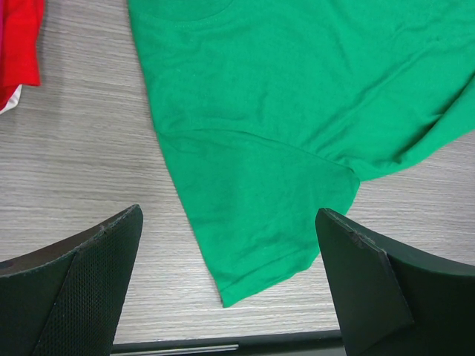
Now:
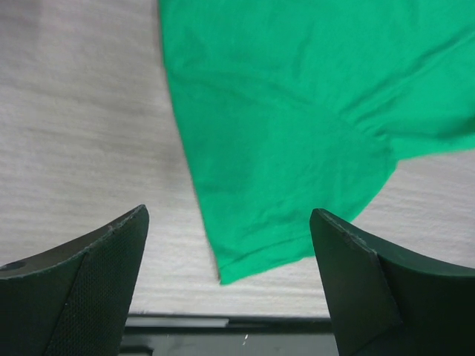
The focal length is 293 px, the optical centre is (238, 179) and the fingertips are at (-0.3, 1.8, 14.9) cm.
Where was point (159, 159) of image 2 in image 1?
[159, 203]
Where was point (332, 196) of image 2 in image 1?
[309, 215]
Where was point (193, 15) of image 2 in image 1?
[172, 90]
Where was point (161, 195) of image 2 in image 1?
[163, 232]
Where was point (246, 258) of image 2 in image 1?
[242, 280]
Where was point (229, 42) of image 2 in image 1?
[202, 105]
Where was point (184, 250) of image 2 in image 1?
[188, 278]
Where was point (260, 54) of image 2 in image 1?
[228, 110]
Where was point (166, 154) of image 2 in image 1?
[164, 198]
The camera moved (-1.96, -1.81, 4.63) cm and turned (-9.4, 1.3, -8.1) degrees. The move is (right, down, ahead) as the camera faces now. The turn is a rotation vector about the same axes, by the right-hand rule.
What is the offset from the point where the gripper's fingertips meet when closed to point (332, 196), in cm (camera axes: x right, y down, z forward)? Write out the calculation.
Same point in image 1: (309, 215)
Lens distortion: small
Corrected for the turn = (309, 215) rotated by (9.4, -1.3, 8.1) degrees = (299, 176)
Disparity in x = 299 - 332 = -33 px
Pixels from centre = 299 - 238 = 61 px
Depth = (focal length · move right - pixels from centre · move ahead) / disparity = (293 · (-1.96) - 61 · 4.63) / (-33) = (-574.28 - 282.43) / (-33) = -856.71 / (-33) = 26.0 cm
Right of the camera = (x - centre x) · depth / focal length = (332 - 238) · 26.0 / 293 = 8.3 cm
Down from the camera = (y - centre y) · depth / focal length = (196 - 179) · 26.0 / 293 = 1.5 cm
Offset = (right, down, depth) - fingertips = (8.3, 1.5, 26.0) - (-0.3, 1.8, 14.9) = (8.6, -0.3, 11.1) cm
Between the fingers? no
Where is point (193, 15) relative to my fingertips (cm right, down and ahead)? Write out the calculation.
Same point in image 1: (172, 90)
Lens distortion: small
Corrected for the turn = (172, 90) rotated by (9.4, -1.3, 8.1) degrees = (178, 24)
Disparity in x = 178 - 193 = -15 px
Pixels from centre = 178 - 238 = -60 px
Depth = (focal length · move right - pixels from centre · move ahead) / disparity = (293 · (-1.96) - (-60) · 4.63) / (-15) = (-574.28 - (-277.8)) / (-15) = -296.48 / (-15) = 19.8 cm
Right of the camera ≈ -3.1 cm
Down from the camera ≈ -11.3 cm
Offset = (right, down, depth) - fingertips = (-3.1, -11.3, 19.8) - (-0.3, 1.8, 14.9) = (-2.8, -13.1, 4.9) cm
Between the fingers? no
